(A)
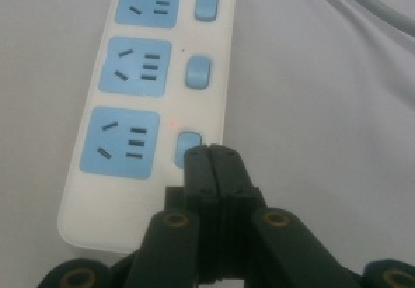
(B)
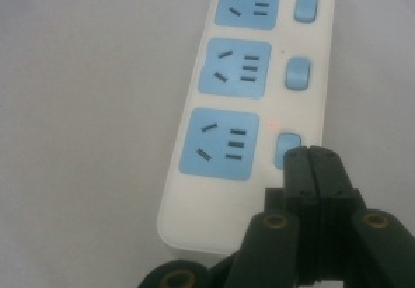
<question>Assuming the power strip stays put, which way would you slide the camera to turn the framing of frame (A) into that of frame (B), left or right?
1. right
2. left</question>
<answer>2</answer>
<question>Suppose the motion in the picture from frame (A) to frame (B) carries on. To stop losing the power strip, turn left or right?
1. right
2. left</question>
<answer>1</answer>
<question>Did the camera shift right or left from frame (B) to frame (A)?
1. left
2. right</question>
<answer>2</answer>
